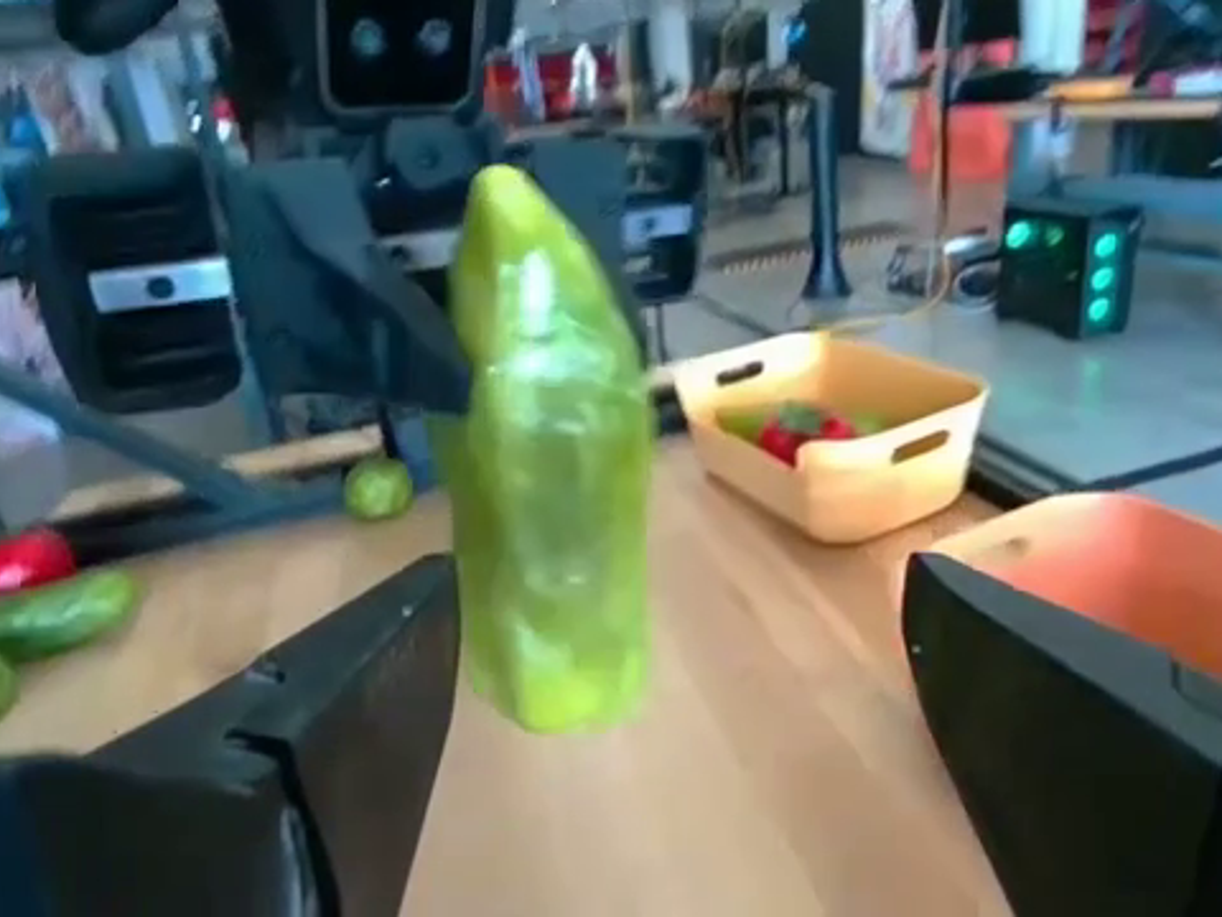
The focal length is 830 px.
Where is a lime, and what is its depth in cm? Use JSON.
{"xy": [378, 480], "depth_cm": 65.3}
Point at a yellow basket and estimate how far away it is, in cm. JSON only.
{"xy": [874, 482], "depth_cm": 50.5}
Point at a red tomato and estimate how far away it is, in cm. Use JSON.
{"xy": [26, 561], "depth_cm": 56.6}
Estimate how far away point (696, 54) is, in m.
4.657
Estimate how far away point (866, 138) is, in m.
4.843
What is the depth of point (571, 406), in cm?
16.4
